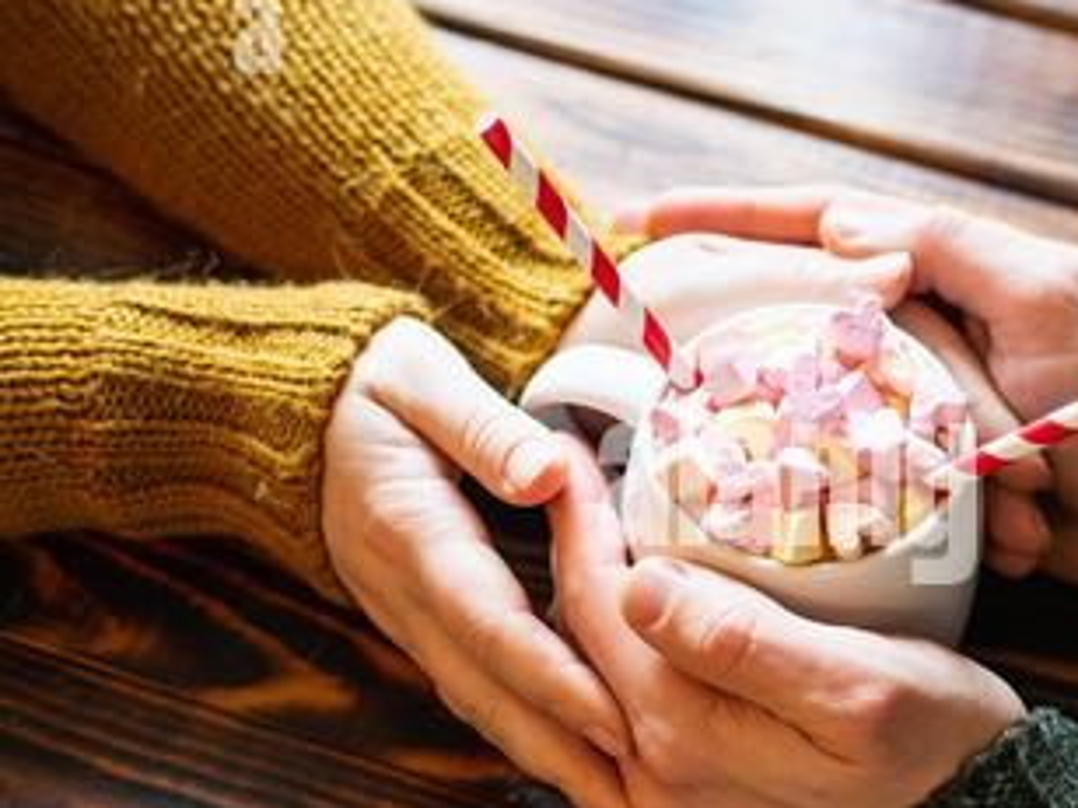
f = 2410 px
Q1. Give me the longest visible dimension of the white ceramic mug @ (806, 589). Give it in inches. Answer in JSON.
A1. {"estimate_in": 5.0}

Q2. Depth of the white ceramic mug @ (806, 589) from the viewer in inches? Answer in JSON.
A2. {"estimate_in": 24.0}

